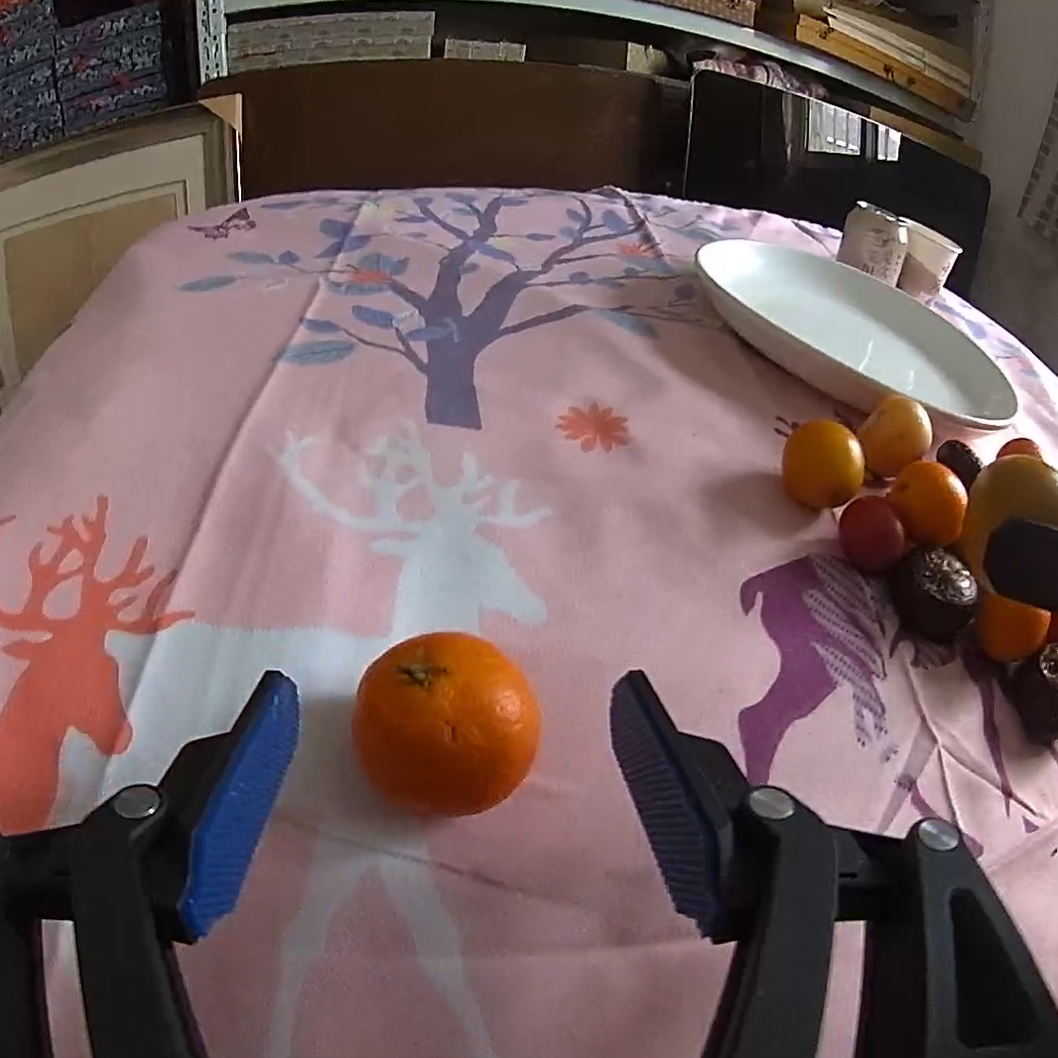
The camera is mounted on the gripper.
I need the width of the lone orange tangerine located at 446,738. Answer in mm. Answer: 42
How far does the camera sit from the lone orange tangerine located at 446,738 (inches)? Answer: 4.8
